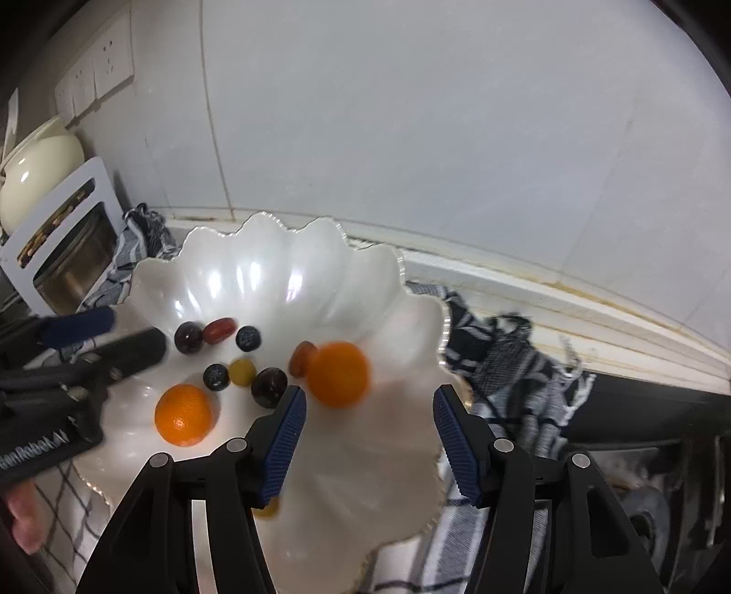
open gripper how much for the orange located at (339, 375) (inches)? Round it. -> 2in.
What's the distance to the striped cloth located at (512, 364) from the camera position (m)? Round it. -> 0.19m.
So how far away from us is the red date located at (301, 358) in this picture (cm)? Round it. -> 20cm.
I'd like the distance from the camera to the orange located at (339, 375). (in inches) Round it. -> 7in.
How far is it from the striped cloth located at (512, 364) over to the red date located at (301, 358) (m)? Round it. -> 0.16m.
